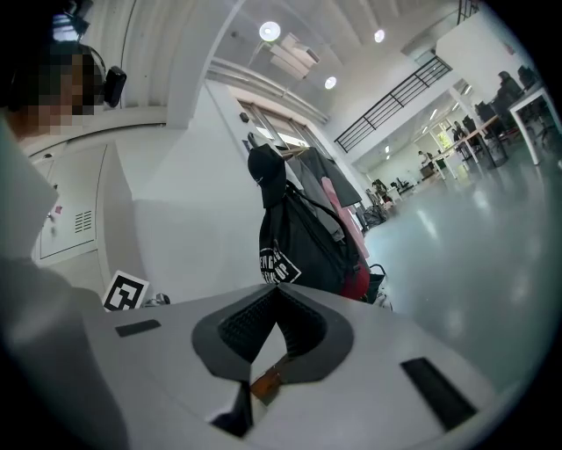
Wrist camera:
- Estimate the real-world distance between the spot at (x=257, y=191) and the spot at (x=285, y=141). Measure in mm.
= 2310
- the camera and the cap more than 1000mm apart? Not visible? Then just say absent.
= No.
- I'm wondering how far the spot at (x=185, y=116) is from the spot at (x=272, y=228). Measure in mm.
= 1480
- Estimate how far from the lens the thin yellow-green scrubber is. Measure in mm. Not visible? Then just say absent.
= absent
